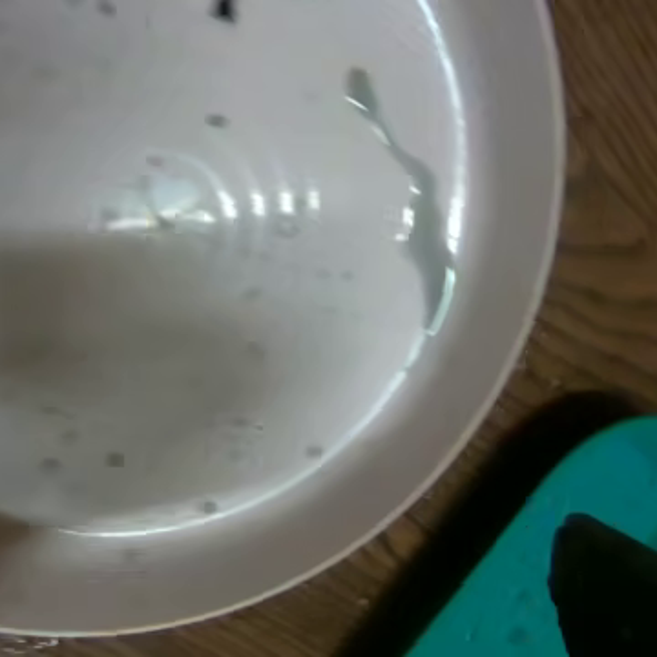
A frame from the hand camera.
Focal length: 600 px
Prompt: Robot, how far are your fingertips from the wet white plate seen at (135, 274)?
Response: 7.5 cm

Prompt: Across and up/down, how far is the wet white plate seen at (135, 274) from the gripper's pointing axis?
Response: left 3.1 cm and up 2.1 cm

